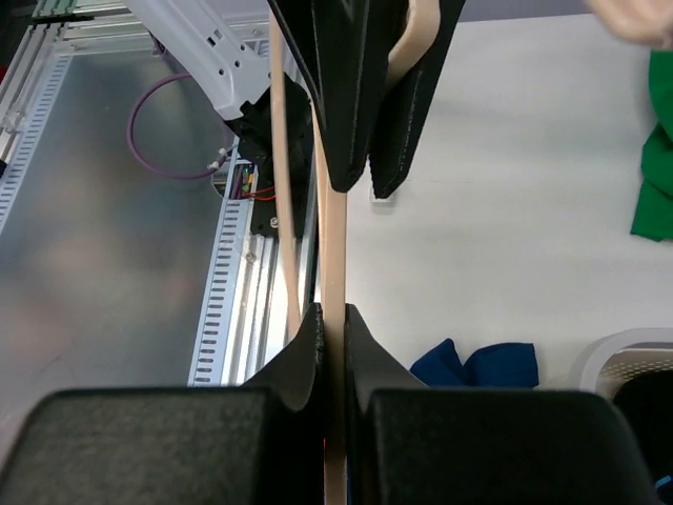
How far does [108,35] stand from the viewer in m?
0.732

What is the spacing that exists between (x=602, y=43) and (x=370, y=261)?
1.513ft

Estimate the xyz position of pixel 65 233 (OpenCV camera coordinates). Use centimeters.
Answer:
(-39.1, -3.4, 58.0)

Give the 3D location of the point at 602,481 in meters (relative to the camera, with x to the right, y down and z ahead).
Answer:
(0.019, 0.016, 0.029)

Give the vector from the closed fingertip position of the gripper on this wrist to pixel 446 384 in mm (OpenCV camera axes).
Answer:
(106, 107, 257)

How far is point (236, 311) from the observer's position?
0.501m

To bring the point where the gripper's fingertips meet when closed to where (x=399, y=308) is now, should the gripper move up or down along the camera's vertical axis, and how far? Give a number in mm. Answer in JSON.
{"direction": "down", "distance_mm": 40}

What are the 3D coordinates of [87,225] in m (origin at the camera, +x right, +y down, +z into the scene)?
(-0.359, -0.045, 0.580)

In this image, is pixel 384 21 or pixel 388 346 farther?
pixel 388 346

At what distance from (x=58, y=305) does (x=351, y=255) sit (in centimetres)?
39.4

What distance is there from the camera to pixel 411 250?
500mm

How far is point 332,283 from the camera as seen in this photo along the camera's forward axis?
0.115m

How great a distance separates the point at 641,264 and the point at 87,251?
2.284 feet

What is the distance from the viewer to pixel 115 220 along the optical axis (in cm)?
57.6

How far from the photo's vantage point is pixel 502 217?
0.501 m

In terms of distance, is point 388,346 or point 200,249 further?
point 200,249

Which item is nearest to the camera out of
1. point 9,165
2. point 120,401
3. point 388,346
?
point 120,401

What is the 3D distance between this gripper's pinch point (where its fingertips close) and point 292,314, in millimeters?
342

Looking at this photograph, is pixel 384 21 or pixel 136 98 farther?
pixel 136 98

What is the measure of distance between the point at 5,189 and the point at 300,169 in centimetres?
47.5

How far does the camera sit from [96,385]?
1.609 feet

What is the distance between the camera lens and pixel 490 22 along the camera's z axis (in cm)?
62.1

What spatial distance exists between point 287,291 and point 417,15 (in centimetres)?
43.6

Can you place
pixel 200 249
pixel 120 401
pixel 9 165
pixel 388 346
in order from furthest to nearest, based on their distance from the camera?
pixel 9 165 → pixel 200 249 → pixel 388 346 → pixel 120 401

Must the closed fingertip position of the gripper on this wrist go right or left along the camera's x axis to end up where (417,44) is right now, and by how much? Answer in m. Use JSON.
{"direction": "right", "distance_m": 0.018}

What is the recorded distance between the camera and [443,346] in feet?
1.381

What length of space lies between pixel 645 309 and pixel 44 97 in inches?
36.66
